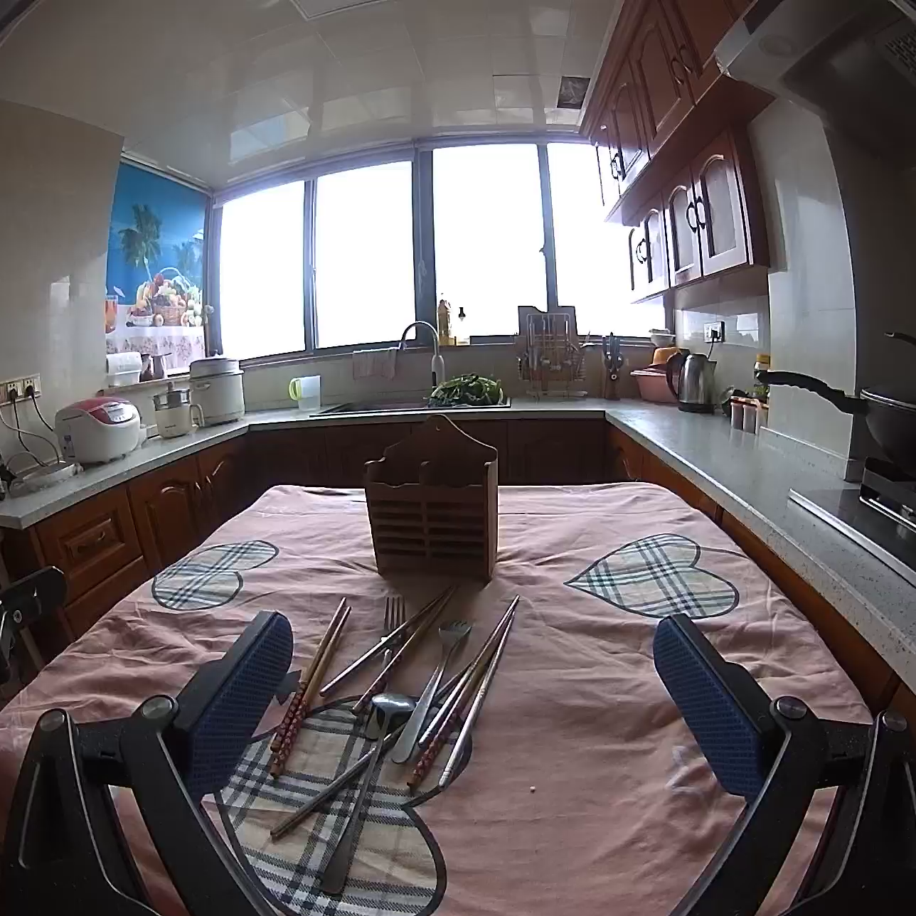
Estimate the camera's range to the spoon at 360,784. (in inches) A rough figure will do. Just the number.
9

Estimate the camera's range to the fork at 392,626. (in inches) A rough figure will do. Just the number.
16

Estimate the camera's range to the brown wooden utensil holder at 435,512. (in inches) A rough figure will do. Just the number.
19

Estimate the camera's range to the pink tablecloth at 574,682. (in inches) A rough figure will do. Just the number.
13

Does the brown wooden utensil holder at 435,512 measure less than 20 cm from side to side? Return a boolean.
true

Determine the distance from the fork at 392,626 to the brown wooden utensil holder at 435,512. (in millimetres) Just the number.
138

